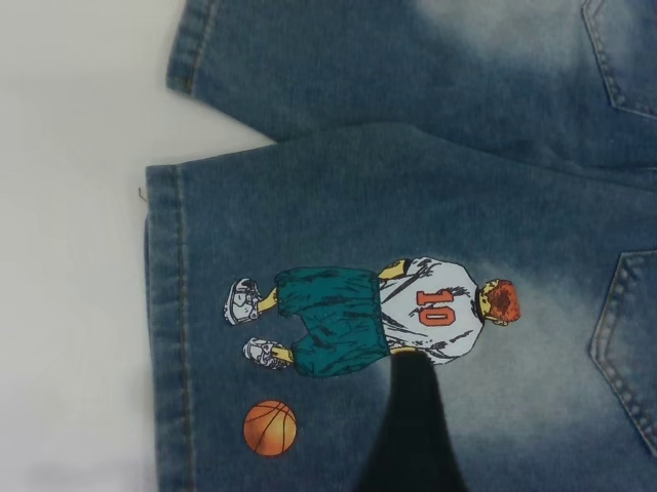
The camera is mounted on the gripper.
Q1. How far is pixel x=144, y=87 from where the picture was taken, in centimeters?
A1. I'd say 36.6 cm.

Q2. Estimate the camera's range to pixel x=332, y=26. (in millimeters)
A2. It's roughly 397 mm from the lens.

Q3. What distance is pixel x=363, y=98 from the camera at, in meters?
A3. Maybe 0.385 m.

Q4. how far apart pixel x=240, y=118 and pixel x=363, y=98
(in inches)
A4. It comes to 3.0 in.

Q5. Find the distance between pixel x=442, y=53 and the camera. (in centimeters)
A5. Close to 40.8 cm.

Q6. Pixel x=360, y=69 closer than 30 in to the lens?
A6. yes

